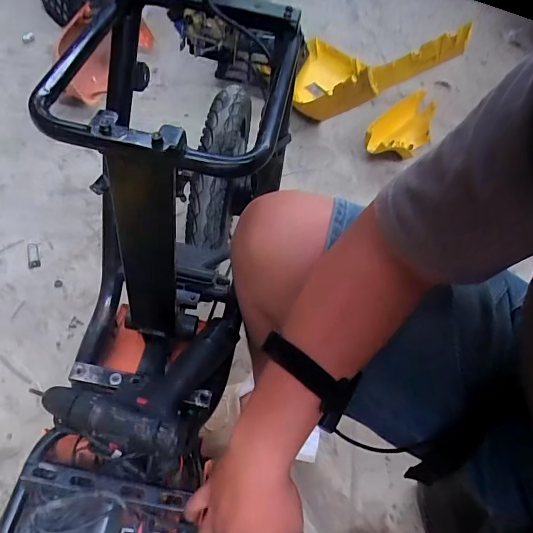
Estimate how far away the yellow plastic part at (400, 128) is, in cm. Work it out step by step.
Opposite edges: (369, 153), (435, 102)
Physical size ≈ 25.0 cm
Size in the image = sqrt((435 - 369)^2 + (153 - 102)^2) = 83 px
Focal length ≈ 430 px
Distance from the camera = focal length * physical size / size in the image = 430 * 25.0 / 83 = 129.5 cm
